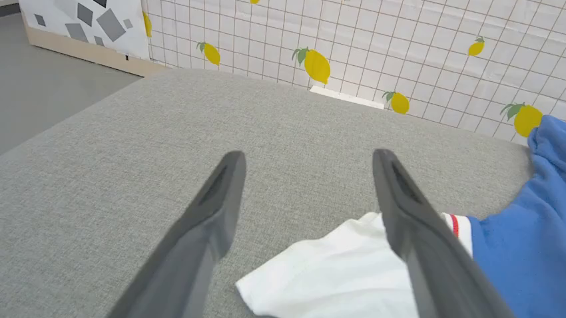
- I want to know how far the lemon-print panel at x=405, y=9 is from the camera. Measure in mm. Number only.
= 753
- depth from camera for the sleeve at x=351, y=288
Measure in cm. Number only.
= 20
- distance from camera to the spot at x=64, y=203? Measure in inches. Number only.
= 9
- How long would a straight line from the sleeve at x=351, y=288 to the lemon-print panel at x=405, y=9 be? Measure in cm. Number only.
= 76
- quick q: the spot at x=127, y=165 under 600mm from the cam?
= Yes
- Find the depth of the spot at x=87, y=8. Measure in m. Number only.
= 1.04
